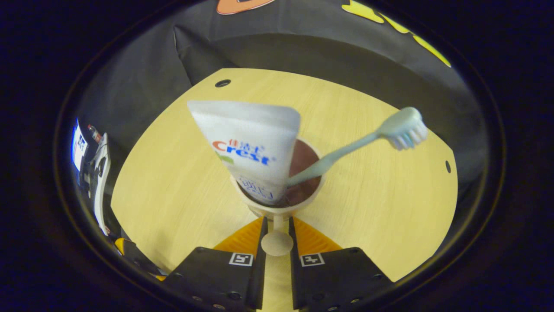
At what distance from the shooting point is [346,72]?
0.27 metres

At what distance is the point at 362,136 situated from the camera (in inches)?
9.23

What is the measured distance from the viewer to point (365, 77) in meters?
0.26

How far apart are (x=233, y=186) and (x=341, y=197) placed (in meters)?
0.16

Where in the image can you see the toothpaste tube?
(249, 142)

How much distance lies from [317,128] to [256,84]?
8.71 inches

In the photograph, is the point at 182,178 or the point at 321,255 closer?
the point at 321,255

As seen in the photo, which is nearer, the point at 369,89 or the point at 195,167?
the point at 195,167

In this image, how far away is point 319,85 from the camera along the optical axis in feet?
1.03

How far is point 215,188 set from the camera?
0.20m

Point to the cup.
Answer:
[303,193]

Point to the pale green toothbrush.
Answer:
(346, 150)

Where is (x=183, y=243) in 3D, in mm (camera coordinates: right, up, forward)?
(-162, -162, 149)

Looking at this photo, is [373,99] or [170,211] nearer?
[170,211]

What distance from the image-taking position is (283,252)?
0.07 metres

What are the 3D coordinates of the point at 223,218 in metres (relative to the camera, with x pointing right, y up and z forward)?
(-0.081, -0.097, 0.175)

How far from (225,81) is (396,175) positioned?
520mm

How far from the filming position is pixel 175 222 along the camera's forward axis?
6.50 inches

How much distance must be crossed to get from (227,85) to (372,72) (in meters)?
0.41

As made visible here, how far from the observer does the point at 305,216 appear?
17.6 centimetres
